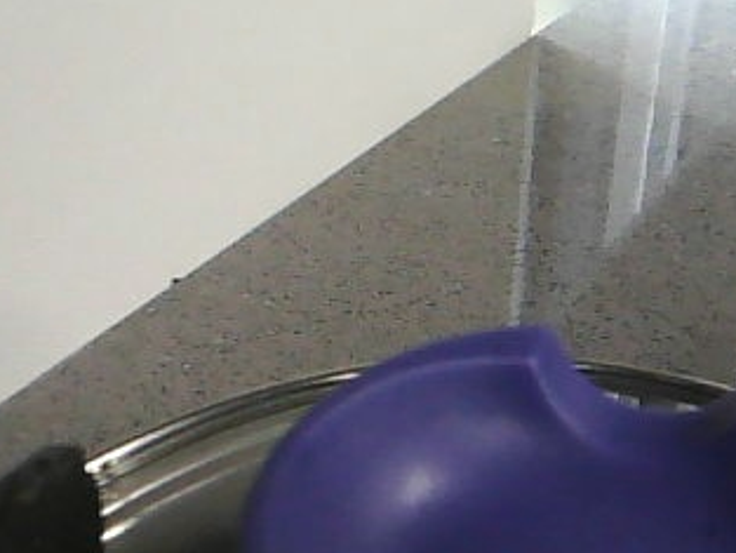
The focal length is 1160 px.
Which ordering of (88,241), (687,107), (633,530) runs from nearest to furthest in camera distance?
(633,530)
(88,241)
(687,107)

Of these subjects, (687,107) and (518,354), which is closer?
(518,354)

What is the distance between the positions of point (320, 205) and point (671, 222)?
0.530 ft

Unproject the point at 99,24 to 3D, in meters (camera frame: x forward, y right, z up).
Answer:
(0.390, -0.087, 0.083)

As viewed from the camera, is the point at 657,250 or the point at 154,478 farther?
the point at 657,250

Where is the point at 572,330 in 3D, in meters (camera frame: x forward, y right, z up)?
(0.452, 0.080, -0.022)

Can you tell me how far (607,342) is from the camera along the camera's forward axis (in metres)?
0.445

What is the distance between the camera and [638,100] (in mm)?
640

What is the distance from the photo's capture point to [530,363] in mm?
117

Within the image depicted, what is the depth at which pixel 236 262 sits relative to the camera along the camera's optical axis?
48.9cm

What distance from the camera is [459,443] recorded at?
11.3cm

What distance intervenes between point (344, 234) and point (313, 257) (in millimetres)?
24

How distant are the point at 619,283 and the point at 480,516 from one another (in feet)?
1.263

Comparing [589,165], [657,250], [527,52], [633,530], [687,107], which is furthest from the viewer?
[527,52]

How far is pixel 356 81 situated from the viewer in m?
0.549

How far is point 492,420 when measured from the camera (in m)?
0.114

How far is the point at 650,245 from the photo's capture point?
0.507 m

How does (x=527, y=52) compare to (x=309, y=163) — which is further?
(x=527, y=52)

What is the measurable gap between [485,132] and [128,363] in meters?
0.246

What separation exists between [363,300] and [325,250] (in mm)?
41

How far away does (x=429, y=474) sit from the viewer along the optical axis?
0.110 m

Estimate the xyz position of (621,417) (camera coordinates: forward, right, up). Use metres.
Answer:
(0.116, 0.026, -0.014)
